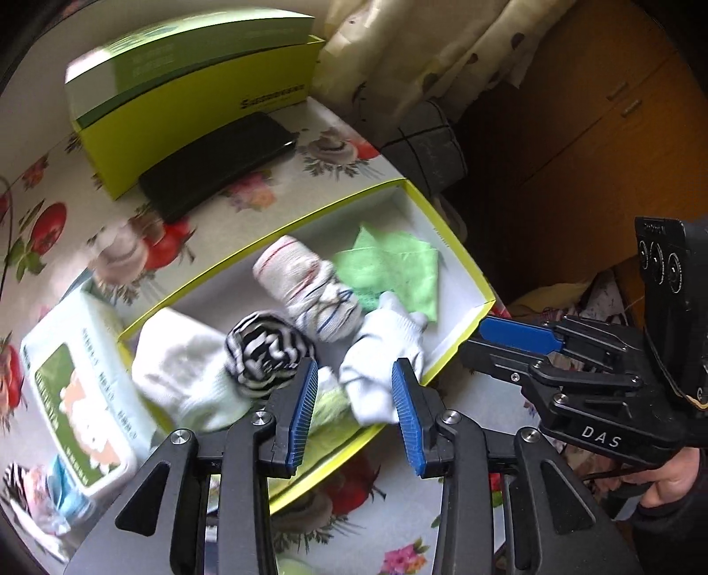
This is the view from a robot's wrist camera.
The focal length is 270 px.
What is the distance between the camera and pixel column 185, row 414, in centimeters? It's roughly 12.7 centimeters from the lens.
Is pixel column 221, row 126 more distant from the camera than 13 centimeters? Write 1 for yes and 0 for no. 1
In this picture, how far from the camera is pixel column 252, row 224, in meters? It's roughly 0.220 meters from the lens.
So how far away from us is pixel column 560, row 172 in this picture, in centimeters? Roughly 57.8 centimeters from the viewpoint.
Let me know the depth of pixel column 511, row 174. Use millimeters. The camera is 699 millimeters from pixel column 511, row 174.
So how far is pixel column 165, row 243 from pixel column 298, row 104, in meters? ~0.247 meters
